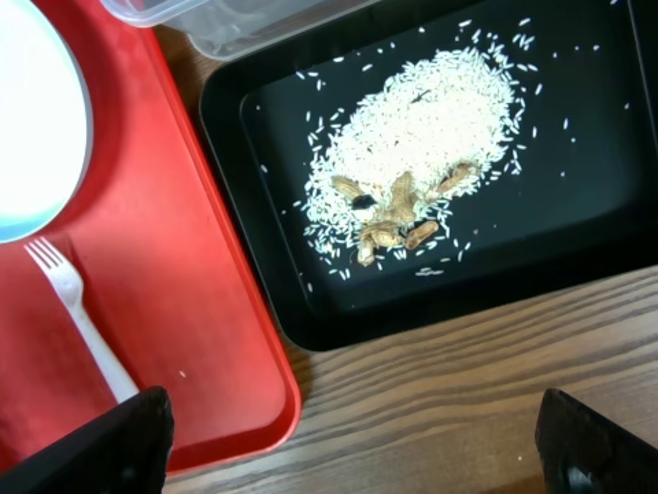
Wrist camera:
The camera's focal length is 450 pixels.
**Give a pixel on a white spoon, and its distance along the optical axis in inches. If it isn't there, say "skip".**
skip

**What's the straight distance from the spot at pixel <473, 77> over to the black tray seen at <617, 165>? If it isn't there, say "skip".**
Around 4.2 in.

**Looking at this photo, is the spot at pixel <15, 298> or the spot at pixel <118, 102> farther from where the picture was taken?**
The spot at pixel <15, 298> is farther.

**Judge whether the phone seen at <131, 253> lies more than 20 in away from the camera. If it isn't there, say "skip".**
skip

